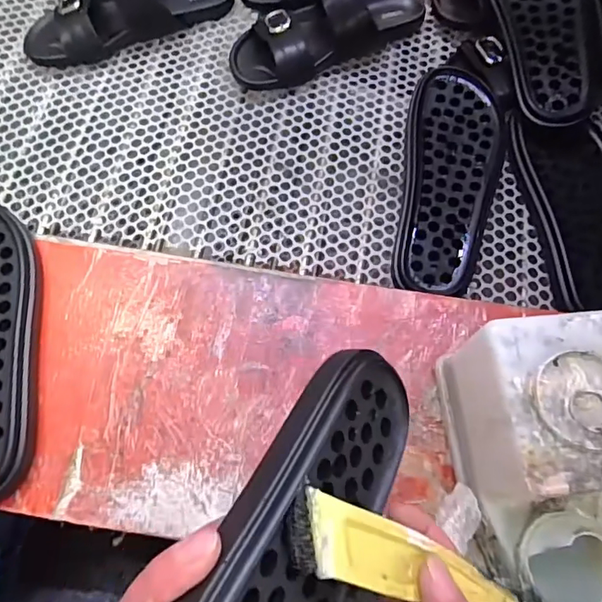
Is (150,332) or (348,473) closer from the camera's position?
(348,473)

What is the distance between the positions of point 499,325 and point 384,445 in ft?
0.37

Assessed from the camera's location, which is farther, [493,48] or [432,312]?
[493,48]

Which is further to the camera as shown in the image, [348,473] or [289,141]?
[289,141]

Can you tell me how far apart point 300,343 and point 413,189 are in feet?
0.68

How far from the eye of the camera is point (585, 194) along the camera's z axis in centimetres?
53.0

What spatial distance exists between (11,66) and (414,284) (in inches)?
21.69

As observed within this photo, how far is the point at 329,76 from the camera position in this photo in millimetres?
608

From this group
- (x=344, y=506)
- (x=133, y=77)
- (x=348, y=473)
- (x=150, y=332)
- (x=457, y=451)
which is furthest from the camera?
(x=133, y=77)

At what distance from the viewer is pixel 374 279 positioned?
0.51 m

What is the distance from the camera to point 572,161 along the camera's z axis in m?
0.54

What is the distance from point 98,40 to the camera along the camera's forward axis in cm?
58.9

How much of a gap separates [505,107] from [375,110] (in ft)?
0.49

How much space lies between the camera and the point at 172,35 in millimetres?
617

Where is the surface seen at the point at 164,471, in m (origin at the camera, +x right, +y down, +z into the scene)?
(-0.110, 0.138, 0.404)

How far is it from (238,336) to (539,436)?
25.2cm

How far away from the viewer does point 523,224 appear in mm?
538

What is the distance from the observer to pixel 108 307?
1.478 ft

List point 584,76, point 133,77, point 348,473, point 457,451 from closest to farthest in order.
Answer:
point 348,473 < point 457,451 < point 584,76 < point 133,77

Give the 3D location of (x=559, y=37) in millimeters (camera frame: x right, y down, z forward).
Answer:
(288, -292, 539)

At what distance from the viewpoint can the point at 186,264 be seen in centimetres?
46.6

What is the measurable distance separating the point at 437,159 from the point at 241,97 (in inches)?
9.70

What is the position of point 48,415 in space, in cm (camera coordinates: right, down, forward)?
(-21.0, 9.6, 41.6)
